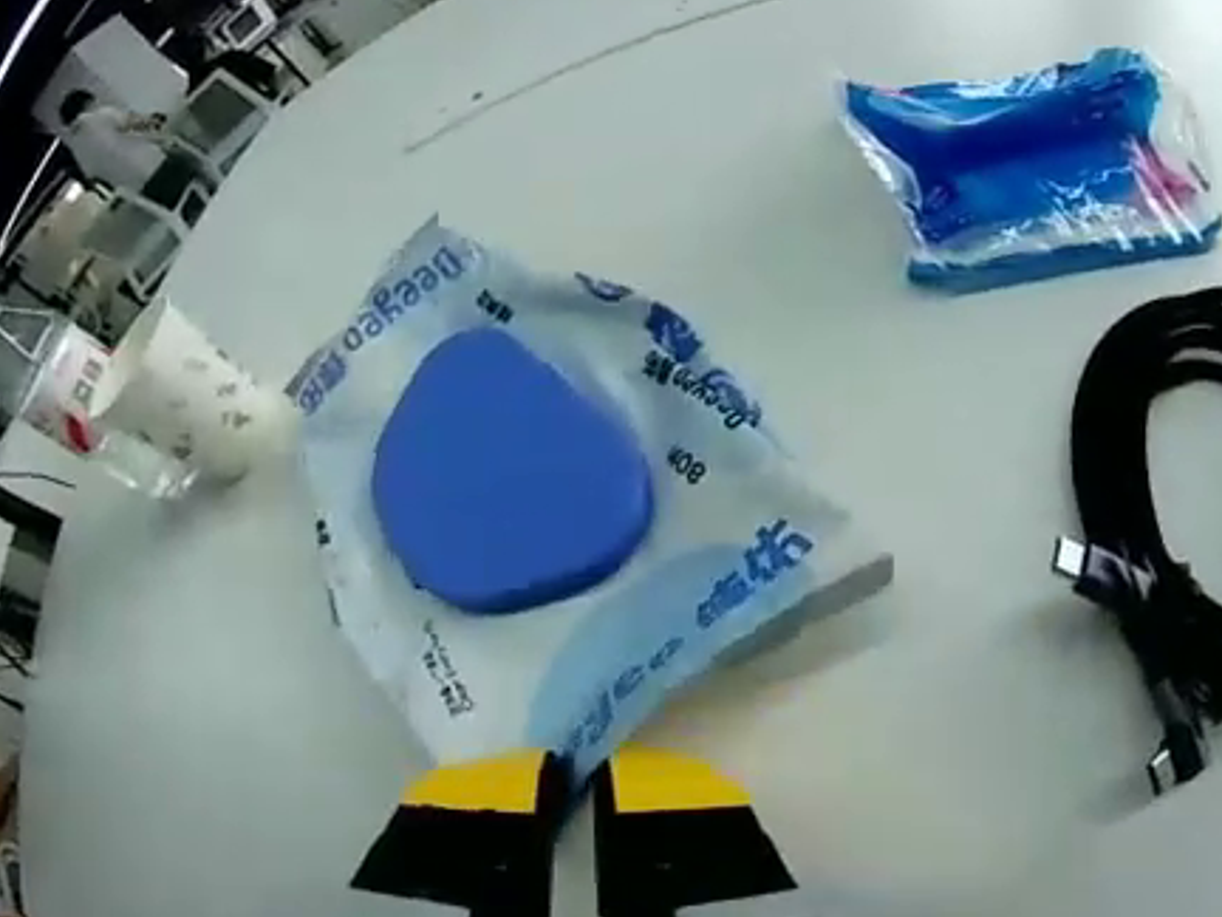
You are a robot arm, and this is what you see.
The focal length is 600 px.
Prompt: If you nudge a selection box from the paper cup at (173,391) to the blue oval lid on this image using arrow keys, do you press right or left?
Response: right

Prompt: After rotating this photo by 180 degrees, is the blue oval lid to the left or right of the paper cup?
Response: left

